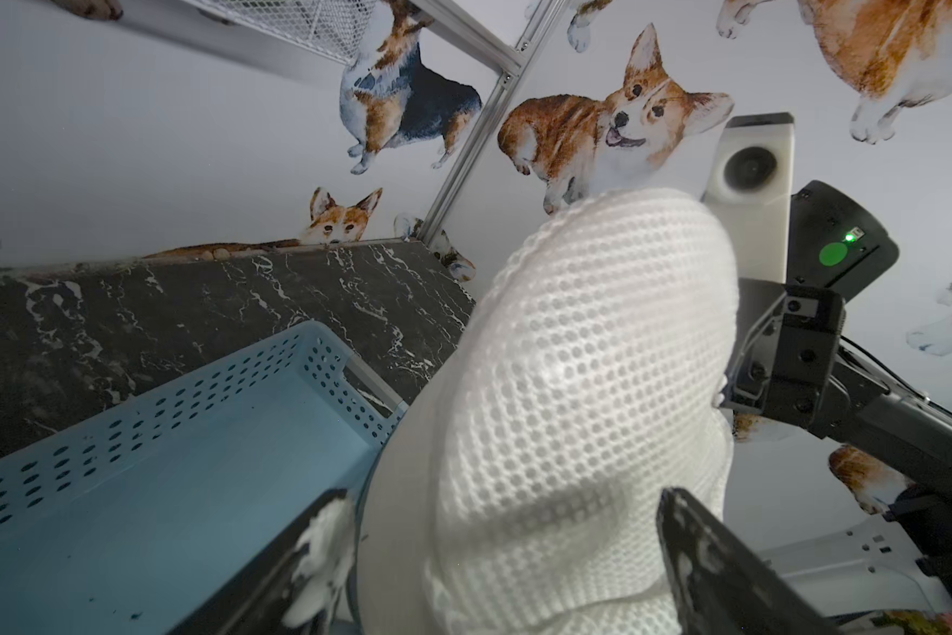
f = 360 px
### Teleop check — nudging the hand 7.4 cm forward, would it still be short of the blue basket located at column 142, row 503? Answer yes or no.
yes

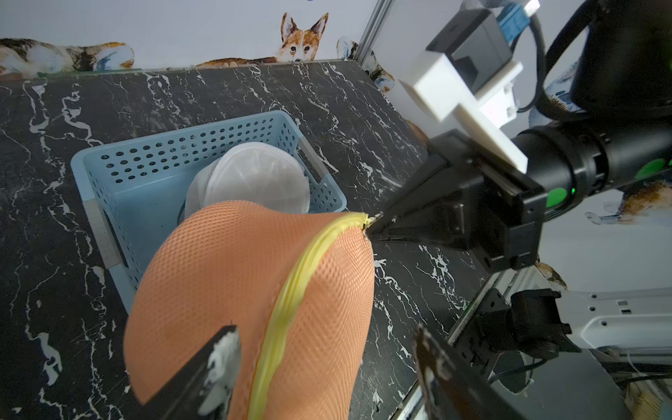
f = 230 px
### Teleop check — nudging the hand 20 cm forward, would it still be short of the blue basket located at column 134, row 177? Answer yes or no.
yes

